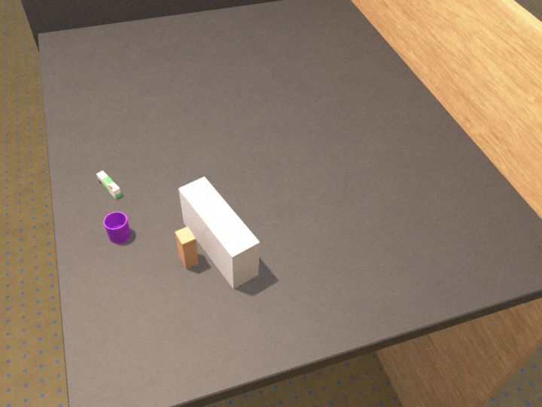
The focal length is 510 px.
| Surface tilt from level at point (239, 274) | 90° |
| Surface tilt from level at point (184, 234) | 0° |
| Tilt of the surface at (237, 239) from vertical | 90° |
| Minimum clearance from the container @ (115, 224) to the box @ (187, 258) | 86 mm |
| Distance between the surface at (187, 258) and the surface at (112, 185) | 196 mm |
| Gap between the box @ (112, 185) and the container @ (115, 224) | 58 mm |
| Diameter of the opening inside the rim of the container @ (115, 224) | 31 mm |
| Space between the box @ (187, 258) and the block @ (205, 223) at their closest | 17 mm |
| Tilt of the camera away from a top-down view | 41° |
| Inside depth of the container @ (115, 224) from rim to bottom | 30 mm |
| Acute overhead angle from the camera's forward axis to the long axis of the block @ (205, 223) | 37° |
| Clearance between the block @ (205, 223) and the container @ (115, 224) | 81 mm |
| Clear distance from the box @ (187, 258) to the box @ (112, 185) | 160 mm |
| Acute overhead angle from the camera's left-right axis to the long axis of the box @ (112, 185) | 47° |
